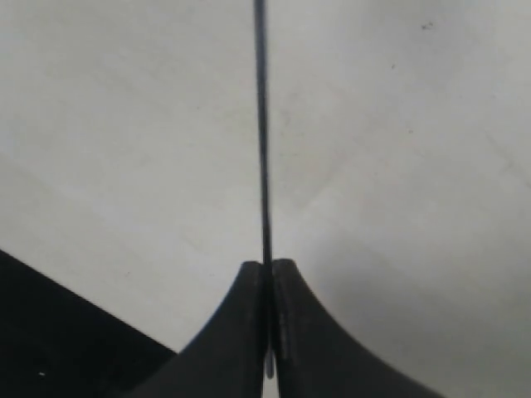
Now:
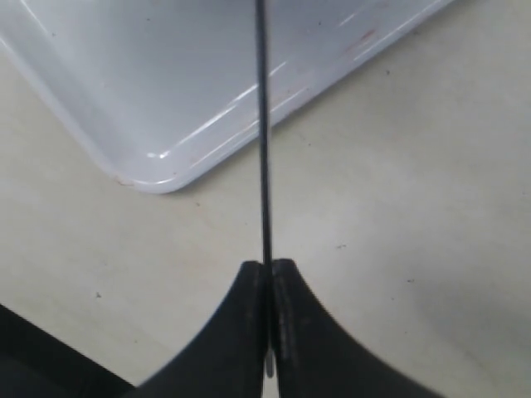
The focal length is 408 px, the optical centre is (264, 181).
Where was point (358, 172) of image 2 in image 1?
out of view
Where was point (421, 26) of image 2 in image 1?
out of view
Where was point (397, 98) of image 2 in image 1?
out of view
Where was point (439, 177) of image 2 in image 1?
out of view
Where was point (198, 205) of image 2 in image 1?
out of view
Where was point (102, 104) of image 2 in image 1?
out of view
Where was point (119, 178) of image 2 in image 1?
out of view
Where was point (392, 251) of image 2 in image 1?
out of view
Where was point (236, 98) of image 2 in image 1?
out of view
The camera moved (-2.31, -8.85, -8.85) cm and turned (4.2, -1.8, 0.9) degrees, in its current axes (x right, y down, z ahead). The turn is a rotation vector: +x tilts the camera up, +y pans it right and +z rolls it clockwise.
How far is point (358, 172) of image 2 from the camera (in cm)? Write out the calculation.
In image 1: out of view, so can't triangulate
Estimated depth ≈ 19.7 cm
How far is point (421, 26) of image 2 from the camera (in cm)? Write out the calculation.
In image 1: out of view, so can't triangulate
Estimated depth ≈ 17.2 cm
